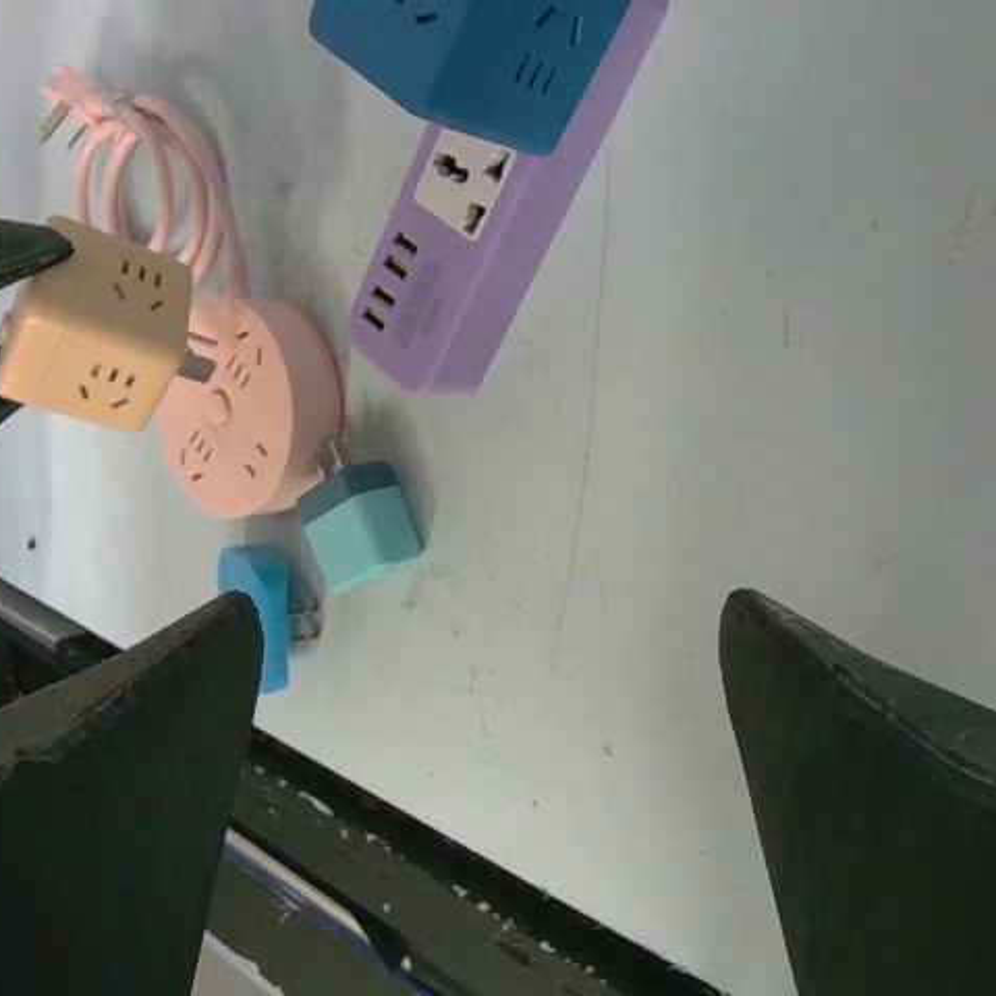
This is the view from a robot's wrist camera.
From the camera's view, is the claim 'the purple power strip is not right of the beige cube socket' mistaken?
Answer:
Yes.
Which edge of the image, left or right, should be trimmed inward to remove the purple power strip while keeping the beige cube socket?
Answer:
Right.
